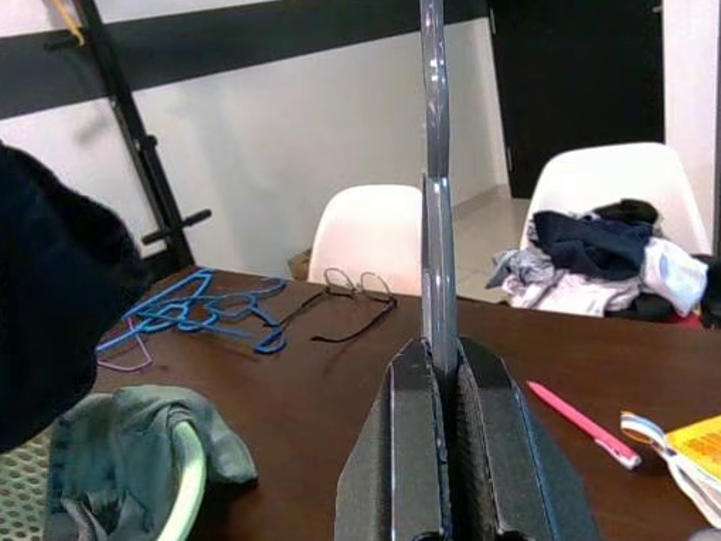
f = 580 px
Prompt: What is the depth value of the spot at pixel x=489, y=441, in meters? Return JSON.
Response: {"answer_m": 0.075}

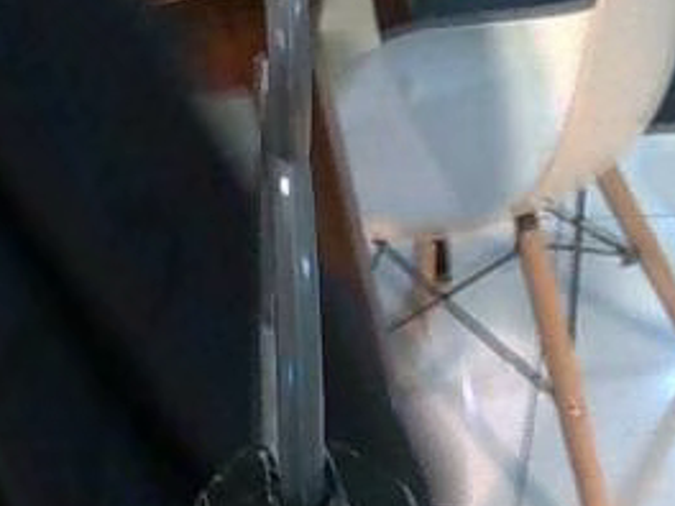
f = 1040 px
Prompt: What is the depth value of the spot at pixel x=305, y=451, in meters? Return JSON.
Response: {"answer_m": 0.095}

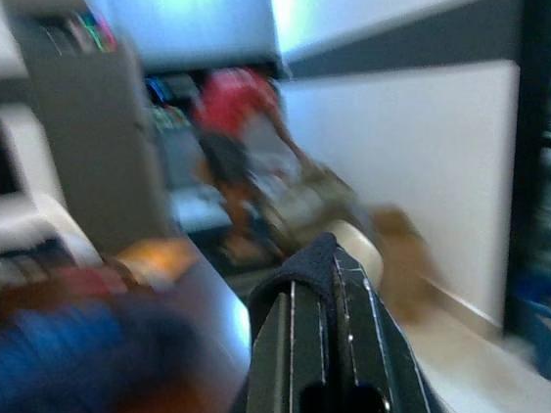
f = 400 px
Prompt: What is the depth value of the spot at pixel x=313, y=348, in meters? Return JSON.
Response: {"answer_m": 0.071}

